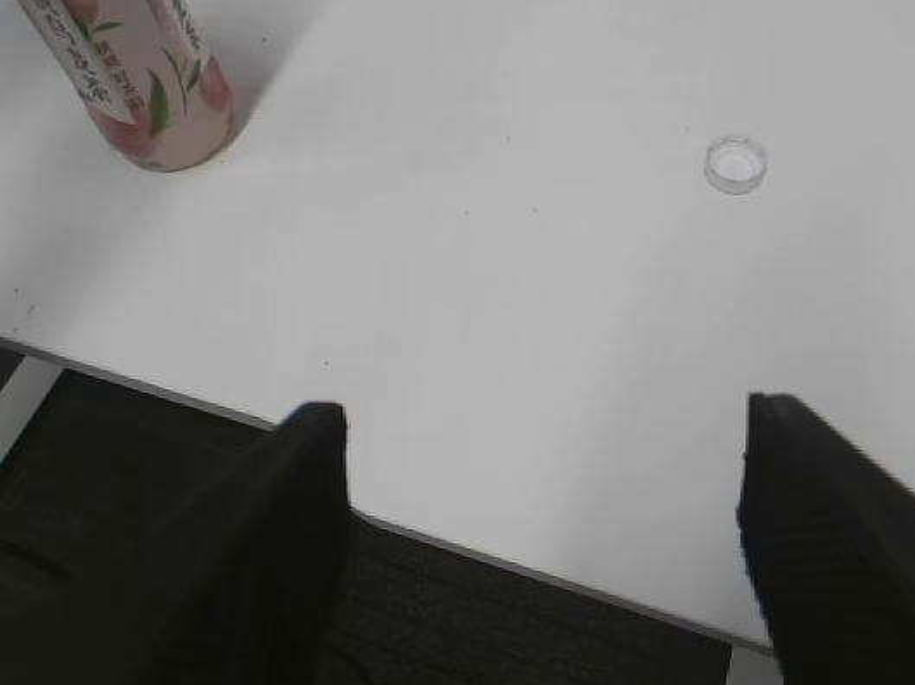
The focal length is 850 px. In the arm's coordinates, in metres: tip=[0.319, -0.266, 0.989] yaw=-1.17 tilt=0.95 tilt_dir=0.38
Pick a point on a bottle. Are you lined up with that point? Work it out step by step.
Bottle: pixel (137, 66)
Going straight down, the gripper lands at: (523, 658)
Gap right in the image ≈ -0.169 m
Gap up in the image ≈ 0.234 m
Image right, in the arm's axes = (cos(yaw), sin(yaw)) = (cos(-1.17), sin(-1.17)) = (0.390, -0.921)
Image up, in the arm's axes = (-sin(yaw), cos(yaw)) = (0.921, 0.390)
Move = gap right * image right + gap up * image up = -0.169 * (0.390, -0.921) + 0.234 * (0.921, 0.390) = (0.150, 0.247) m
Goal = tip + move = (0.319, -0.266) + (0.150, 0.247) = (0.469, -0.019) m
Length of the move = sqrt(0.150^2 + 0.247^2) = 0.289 m
Lined up (within 0.02 m)? 0.289 >= 0.02, so no
